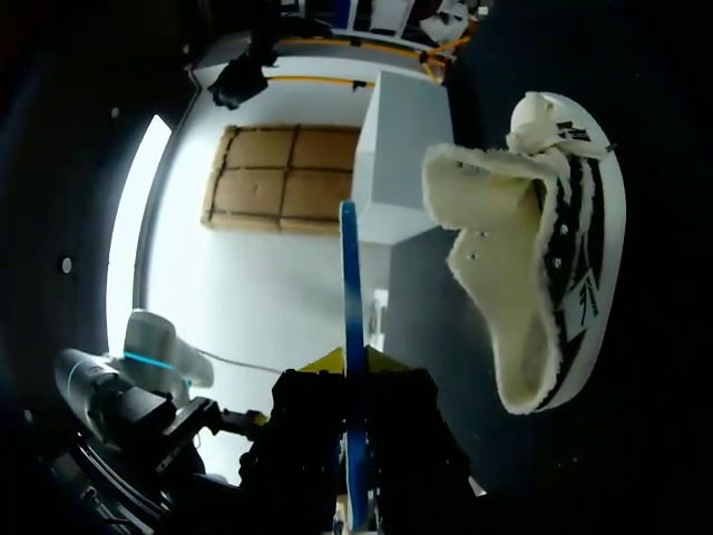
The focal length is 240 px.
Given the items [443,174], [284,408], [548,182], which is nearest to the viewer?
[284,408]

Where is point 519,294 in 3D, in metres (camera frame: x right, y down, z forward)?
(0.120, 0.022, 0.143)

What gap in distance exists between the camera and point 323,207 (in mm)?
1437

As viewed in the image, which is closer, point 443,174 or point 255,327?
point 443,174

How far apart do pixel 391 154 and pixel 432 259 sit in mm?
206

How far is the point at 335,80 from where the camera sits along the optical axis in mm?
1092

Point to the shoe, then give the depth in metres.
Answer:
(554, 256), 0.081 metres

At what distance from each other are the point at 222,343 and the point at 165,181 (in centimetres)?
138.6

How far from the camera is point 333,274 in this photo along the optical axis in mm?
1515

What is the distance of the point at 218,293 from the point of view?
55.46 inches

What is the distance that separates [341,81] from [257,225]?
3.437ft

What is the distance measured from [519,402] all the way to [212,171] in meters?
1.874

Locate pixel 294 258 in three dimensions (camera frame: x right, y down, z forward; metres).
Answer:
(-0.396, -0.043, 1.493)

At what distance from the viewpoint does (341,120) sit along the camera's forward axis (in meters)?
1.558

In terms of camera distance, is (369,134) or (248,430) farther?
(369,134)

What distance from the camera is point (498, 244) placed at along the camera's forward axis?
146 mm

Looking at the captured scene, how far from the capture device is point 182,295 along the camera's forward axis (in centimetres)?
135.8

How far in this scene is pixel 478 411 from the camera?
219mm
